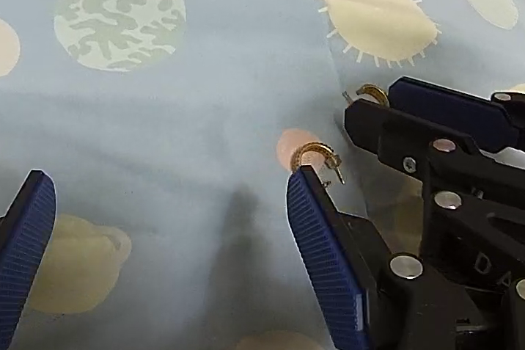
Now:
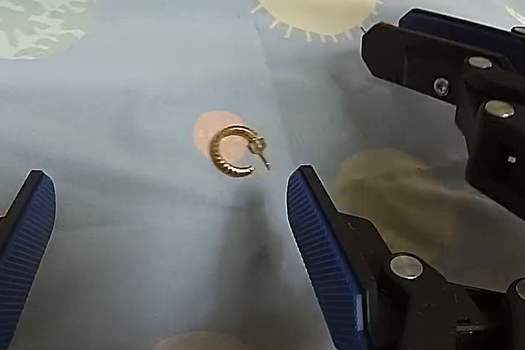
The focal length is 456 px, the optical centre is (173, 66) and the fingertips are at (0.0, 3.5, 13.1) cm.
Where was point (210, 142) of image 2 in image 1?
[292, 157]
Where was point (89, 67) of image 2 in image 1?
[179, 82]
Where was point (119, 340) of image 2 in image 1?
[186, 339]
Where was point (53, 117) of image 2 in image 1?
[145, 129]
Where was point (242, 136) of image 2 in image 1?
[319, 152]
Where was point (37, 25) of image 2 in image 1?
[129, 39]
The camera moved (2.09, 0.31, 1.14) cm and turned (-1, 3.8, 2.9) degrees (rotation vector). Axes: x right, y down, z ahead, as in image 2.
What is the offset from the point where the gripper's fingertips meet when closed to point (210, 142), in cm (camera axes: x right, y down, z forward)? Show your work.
Same point in image 1: (292, 157)
Lens distortion: small
With the camera's turn undone = (292, 157) rotated by (1, -3.8, -2.9) degrees = (264, 142)
Shift in x = 264 - 210 = 54 px
Pixels from centre = 264 - 173 = 91 px
Depth = (focal length * move right - pixels from centre * move ahead) / shift = (456 * 2.09 - 91 * 1.14) / 54 = (953.04 - 103.74) / 54 = 849.3 / 54 = 15.7 cm
Right of the camera = (x - centre x) * depth / focal length = (210 - 173) * 15.7 / 456 = 1.3 cm
Down from the camera = (y - centre y) * depth / focal length = (142 - 66) * 15.7 / 456 = 2.6 cm
Offset = (right, down, depth) - fingertips = (1.3, 2.6, 15.7) - (0.0, 3.5, 13.1) = (1.3, -0.9, 2.6) cm
Would closing now pinch that exact spot? no
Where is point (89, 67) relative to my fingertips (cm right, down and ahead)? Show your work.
Same point in image 1: (179, 82)
Lens distortion: small
With the camera's turn undone = (179, 82) rotated by (1, -3.8, -2.9) degrees = (149, 74)
Shift in x = 149 - 89 = 60 px
Pixels from centre = 149 - 173 = -24 px
Depth = (focal length * move right - pixels from centre * move ahead) / shift = (456 * 2.09 - (-24) * 1.14) / 60 = (953.04 - (-27.36)) / 60 = 980.4 / 60 = 16.3 cm
Right of the camera = (x - centre x) * depth / focal length = (89 - 173) * 16.3 / 456 = -3.0 cm
Down from the camera = (y - centre y) * depth / focal length = (67 - 66) * 16.3 / 456 = 0.0 cm
Offset = (right, down, depth) - fingertips = (-3.0, 0.0, 16.3) - (0.0, 3.5, 13.1) = (-3.0, -3.5, 3.2) cm
Would closing now pinch that exact spot? no
